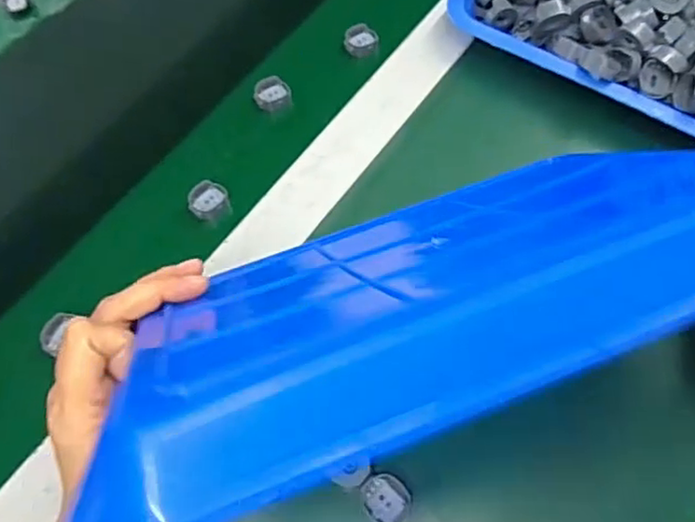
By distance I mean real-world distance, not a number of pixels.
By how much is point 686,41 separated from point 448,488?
0.375 meters

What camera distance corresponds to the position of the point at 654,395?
0.441 metres

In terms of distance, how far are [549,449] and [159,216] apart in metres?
0.335

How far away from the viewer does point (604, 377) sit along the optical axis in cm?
46.4

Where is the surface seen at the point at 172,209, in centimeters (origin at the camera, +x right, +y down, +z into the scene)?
(-13.2, -4.1, 48.7)

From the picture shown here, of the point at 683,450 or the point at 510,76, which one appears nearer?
the point at 683,450

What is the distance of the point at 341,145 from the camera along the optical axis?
499 mm

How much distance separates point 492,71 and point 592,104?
0.284ft

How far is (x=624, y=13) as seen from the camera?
0.476 m

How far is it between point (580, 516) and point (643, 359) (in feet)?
0.383

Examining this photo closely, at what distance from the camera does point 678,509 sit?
42.3 centimetres

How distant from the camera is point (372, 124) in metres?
0.504

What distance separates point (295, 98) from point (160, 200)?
0.143m

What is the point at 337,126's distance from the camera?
50.6cm

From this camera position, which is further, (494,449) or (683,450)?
(494,449)

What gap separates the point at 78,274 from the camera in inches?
18.52

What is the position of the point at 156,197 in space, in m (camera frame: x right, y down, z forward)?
(-0.145, -0.050, 0.490)

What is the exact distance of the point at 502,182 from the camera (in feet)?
1.339

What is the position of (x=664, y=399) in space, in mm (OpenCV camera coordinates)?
(212, 90, 436)

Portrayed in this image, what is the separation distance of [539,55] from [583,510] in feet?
1.093

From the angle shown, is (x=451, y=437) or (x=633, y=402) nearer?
(x=633, y=402)
